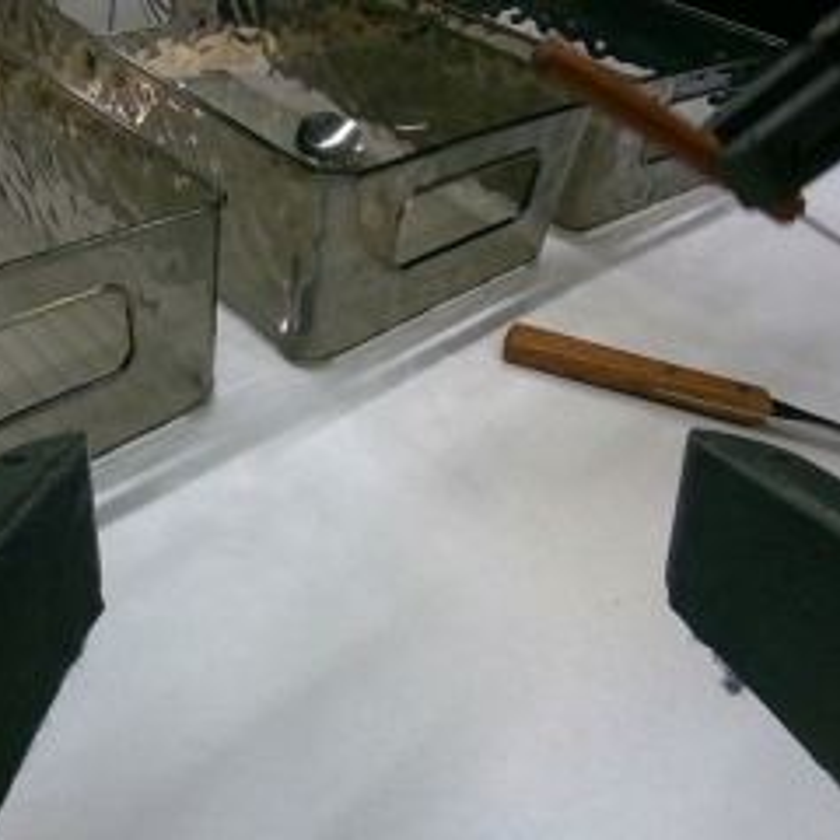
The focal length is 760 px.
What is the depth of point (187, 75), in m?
0.47
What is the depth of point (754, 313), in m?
0.35
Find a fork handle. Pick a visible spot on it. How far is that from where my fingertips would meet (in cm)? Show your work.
Where the fingertips would meet: at (389, 471), depth ≈ 11.4 cm
Fork handle: at (544, 351), depth ≈ 29.1 cm
Forward = object depth − fingertip depth = 29.1 − 11.4 = 17.7 cm
Right of the fingertips ≈ 7.4 cm
Down from the fingertips ≈ -3.4 cm
Distance = √(forward² + right² + down²) = √(17.7² + 7.4² + (-3.4)²) = 19.5 cm
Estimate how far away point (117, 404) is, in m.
0.23
